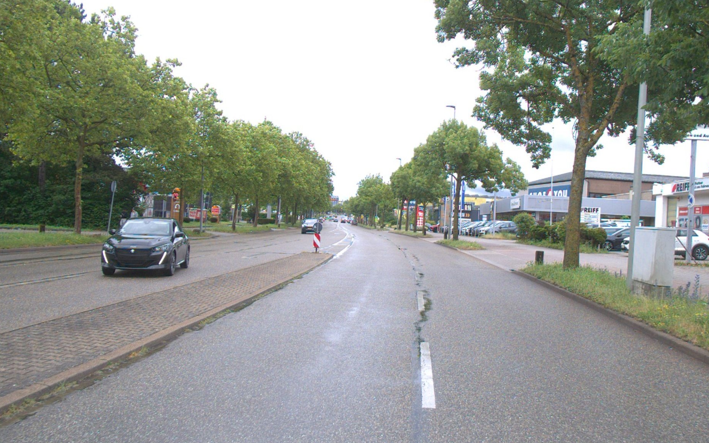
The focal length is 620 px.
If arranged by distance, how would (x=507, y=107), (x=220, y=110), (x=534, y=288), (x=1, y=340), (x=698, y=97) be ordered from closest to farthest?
(x=1, y=340) < (x=698, y=97) < (x=534, y=288) < (x=507, y=107) < (x=220, y=110)

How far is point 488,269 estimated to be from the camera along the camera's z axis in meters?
21.2

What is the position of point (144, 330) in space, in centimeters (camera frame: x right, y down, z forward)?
(-265, 132, 784)

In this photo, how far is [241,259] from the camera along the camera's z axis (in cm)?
2256

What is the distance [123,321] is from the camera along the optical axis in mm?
8264

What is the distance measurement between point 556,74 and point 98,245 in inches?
874

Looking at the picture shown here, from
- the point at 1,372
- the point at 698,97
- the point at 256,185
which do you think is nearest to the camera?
the point at 1,372

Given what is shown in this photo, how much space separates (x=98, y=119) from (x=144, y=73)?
10.9ft

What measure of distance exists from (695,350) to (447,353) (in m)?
3.11

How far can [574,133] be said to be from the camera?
19079mm

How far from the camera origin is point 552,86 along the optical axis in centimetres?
1938

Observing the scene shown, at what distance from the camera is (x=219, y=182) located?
2358 inches

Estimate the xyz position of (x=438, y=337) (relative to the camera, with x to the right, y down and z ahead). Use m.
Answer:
(1.13, 1.48, 8.31)

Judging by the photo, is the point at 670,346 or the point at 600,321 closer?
the point at 670,346

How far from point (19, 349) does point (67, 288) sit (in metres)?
6.23

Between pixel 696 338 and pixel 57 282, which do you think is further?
pixel 57 282

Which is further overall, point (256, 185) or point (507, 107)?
point (256, 185)

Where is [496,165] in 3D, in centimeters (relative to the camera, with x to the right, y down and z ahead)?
(938, -351, 4067)

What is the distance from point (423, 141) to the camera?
4223cm

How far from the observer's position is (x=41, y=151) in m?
32.9

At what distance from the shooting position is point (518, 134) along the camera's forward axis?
69.4 ft

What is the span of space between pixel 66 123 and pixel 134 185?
15952 mm

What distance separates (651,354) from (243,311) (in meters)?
5.97
